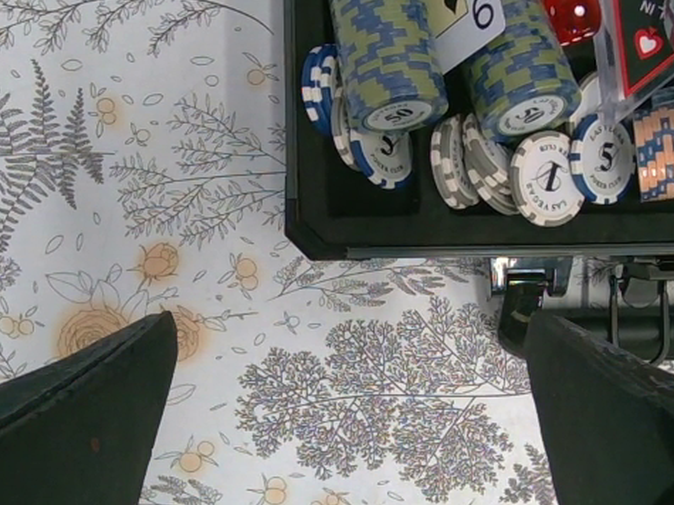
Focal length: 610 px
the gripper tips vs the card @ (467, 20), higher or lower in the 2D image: Lower.
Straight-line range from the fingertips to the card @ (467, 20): 5.7 in.
